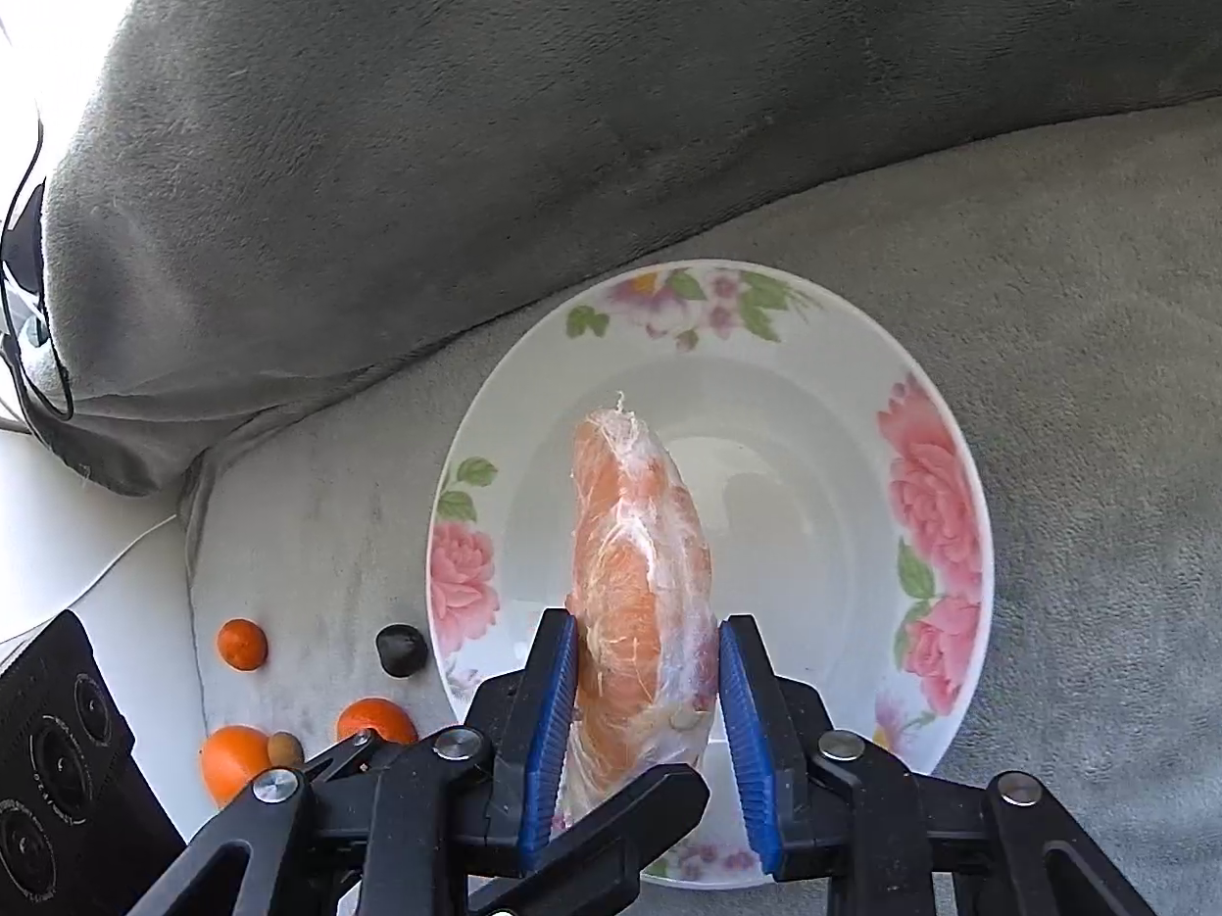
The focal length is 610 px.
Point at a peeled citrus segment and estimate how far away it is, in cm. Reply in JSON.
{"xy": [639, 551], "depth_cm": 11.6}
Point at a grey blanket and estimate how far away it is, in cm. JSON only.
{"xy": [389, 104], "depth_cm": 12.3}
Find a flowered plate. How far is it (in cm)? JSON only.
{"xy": [819, 454], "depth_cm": 15.6}
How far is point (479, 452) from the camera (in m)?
0.209
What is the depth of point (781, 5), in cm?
10.7
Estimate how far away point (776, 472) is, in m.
0.166
